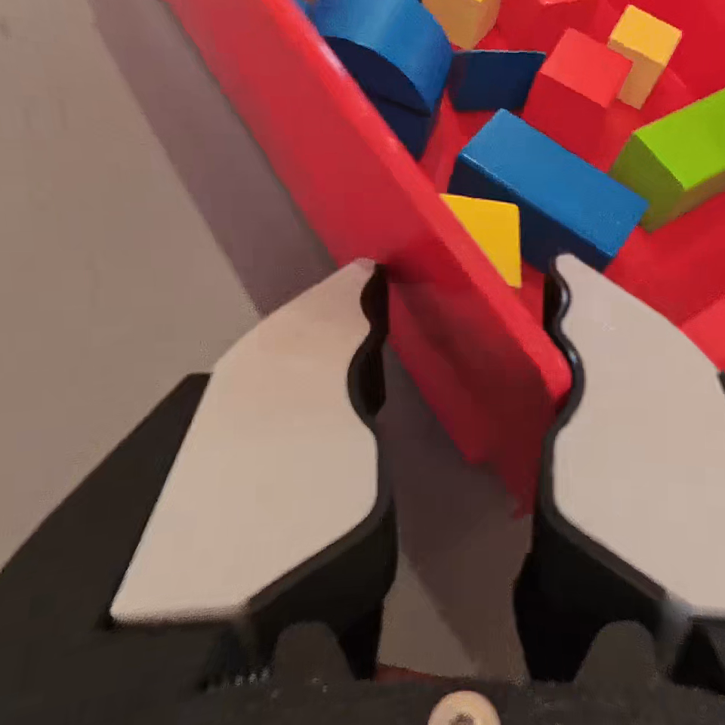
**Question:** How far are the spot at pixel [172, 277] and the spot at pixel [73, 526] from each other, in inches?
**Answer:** Around 5.3 inches, point to point.

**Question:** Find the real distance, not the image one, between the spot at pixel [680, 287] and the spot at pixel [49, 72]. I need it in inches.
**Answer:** Straight line: 9.4 inches.

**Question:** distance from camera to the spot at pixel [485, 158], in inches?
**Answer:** The spot at pixel [485, 158] sits about 7.4 inches away.

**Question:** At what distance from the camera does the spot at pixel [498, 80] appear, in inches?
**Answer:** Looks like 8.6 inches.

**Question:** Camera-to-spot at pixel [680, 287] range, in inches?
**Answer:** It's about 8.2 inches away.

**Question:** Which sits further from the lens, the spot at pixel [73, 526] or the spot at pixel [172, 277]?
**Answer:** Probably the spot at pixel [172, 277].

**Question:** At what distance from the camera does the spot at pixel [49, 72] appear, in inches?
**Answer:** It's about 9.0 inches away.

